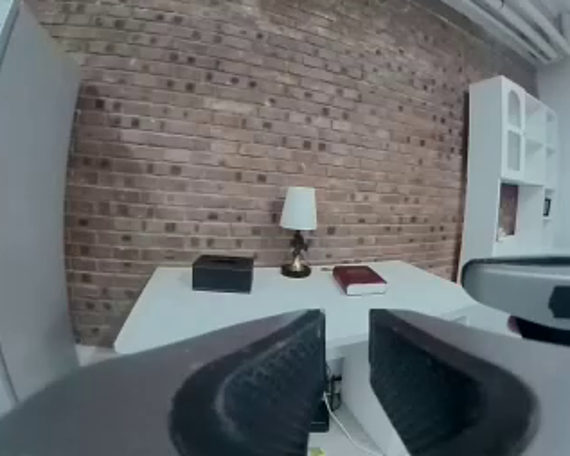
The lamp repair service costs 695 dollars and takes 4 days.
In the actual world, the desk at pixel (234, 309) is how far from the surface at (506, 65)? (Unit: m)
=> 2.67
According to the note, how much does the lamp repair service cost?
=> The lamp repair service costs 695 dollars.
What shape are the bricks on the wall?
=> Rectangular blocks
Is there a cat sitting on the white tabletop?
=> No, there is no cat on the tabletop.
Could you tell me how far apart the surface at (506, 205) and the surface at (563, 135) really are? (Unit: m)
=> 1.04
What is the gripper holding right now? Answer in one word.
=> Nothing
